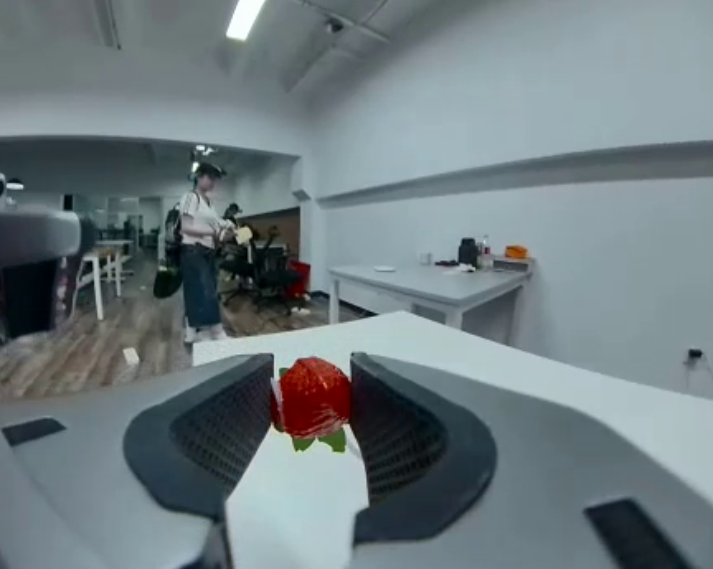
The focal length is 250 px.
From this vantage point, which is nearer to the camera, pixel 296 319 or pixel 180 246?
pixel 180 246

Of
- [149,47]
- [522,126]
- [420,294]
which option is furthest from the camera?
[149,47]

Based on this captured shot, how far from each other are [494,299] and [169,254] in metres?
2.680

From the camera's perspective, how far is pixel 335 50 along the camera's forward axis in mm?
1939

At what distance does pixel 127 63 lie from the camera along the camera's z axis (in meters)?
1.412

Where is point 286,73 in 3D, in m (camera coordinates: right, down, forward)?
(-0.893, -2.926, 2.589)

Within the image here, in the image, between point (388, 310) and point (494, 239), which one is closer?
point (494, 239)

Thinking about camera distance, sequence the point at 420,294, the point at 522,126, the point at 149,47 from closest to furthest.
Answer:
the point at 420,294, the point at 522,126, the point at 149,47

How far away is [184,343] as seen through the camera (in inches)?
75.05

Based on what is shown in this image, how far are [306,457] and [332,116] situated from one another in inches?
137.09

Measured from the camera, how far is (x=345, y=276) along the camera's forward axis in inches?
63.19

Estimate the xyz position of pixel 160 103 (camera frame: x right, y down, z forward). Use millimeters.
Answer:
(-2277, -2073, 1856)

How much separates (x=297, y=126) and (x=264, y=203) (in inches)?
86.90

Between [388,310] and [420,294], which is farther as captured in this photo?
[388,310]

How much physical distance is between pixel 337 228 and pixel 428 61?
2.244 metres

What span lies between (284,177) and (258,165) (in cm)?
102.2

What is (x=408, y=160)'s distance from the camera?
2.080 metres

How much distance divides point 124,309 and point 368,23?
165.40 inches

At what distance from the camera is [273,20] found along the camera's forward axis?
1559mm

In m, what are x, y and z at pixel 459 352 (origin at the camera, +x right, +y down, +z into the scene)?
(0.231, 0.155, 0.563)

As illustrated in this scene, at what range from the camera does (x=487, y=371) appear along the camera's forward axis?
1.560ft

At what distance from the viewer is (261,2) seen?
1.016 m

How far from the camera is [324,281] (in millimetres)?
3753
